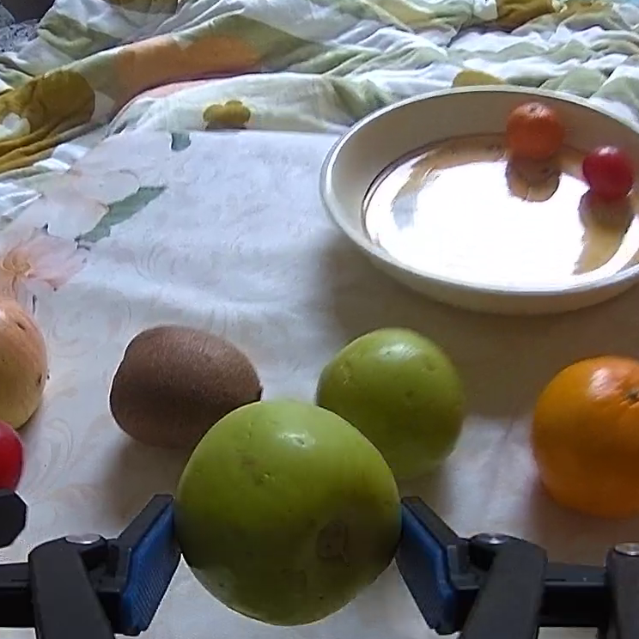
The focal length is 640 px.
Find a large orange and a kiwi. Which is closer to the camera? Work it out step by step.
Large orange: pixel (607, 435), depth ≈ 18.5 cm
Kiwi: pixel (184, 384), depth ≈ 24.4 cm
Depths: 18.5 < 24.4
Answer: large orange
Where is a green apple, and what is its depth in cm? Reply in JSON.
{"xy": [287, 513], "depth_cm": 11.3}
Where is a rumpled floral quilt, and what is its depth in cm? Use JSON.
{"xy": [274, 36], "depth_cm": 89.3}
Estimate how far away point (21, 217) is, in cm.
41.9
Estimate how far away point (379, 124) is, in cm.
36.0
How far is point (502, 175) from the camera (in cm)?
34.4
